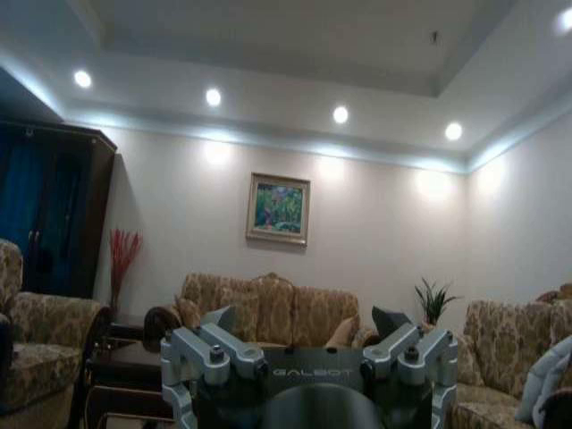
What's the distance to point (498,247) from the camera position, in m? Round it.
3.25 metres

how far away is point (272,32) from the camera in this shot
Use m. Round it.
2.69 metres

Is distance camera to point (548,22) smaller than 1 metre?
no

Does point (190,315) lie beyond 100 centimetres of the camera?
yes

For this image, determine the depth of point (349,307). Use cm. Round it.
331 centimetres

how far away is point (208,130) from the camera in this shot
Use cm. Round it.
389 centimetres

